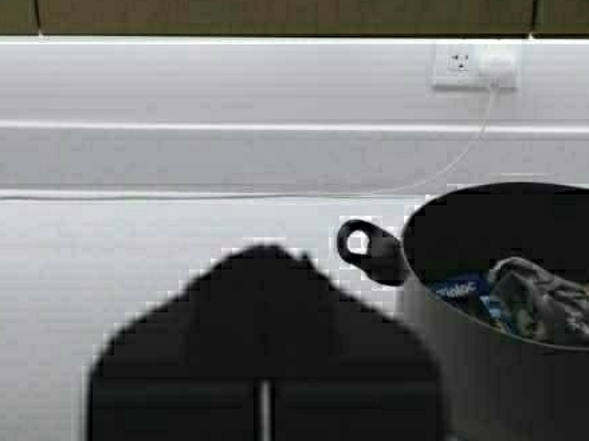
Input: Check whether the surface at [456, 430] lies at a greater depth than the surface at [420, 263].
a. Yes
b. No
Output: b
Input: I want to know how far the surface at [580, 335] is from the camera.
a. 0.497 m
b. 0.759 m
c. 1.159 m
d. 1.769 m
Output: b
Input: Report the depth value at the surface at [490, 264].
a. 0.482 m
b. 0.887 m
Output: b
Input: Please tell me the depth of the surface at [505, 325] as seen from the camera.
a. 0.801 m
b. 0.538 m
c. 1.193 m
d. 1.776 m
Output: a
Input: From where this photo was taken, how far away is the surface at [558, 283]?
a. 0.505 m
b. 1.345 m
c. 0.309 m
d. 0.824 m
Output: d
Input: In this picture, how far from the camera is the surface at [452, 196]?
a. 2.565 m
b. 0.490 m
c. 1.478 m
d. 0.851 m
Output: d
